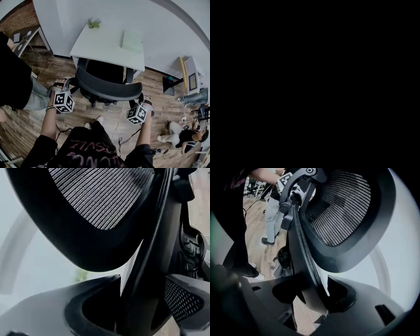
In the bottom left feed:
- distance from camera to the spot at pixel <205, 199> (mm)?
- 650 millimetres
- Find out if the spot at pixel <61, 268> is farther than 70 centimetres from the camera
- Yes
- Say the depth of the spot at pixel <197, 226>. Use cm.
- 74.4 centimetres
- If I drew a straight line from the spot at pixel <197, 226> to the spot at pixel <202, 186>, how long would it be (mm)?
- 752 millimetres
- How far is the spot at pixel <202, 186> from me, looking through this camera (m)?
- 0.685 metres
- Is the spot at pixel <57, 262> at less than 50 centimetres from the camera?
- No
